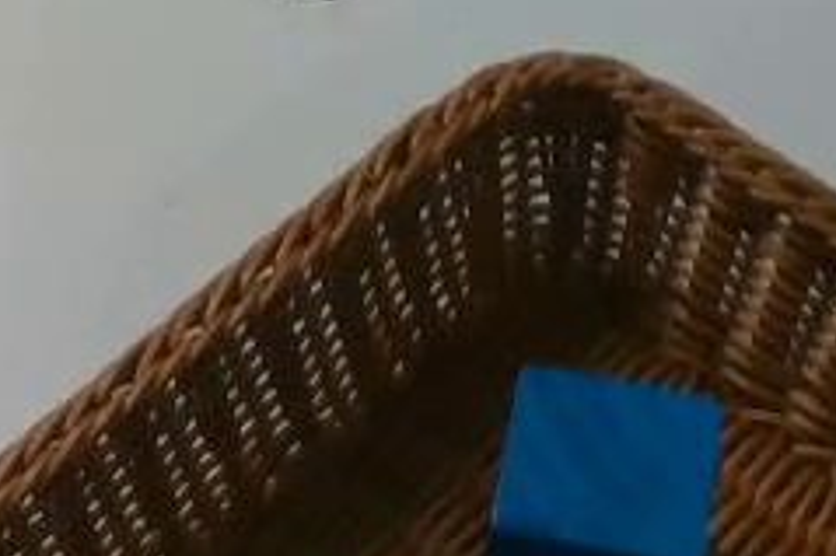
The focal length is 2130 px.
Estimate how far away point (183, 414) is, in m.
0.520
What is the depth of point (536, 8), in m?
0.691
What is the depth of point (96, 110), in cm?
65.8
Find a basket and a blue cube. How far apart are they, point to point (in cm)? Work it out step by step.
Basket: at (253, 501), depth ≈ 54.7 cm
Blue cube: at (603, 526), depth ≈ 48.3 cm
Difference across the image ≈ 7.9 cm
Depth difference = 54.7 − 48.3 = 6.4 cm
Distance = √(difference across the image² + depth difference²) = √(7.9² + 6.4²) = 10.2 cm
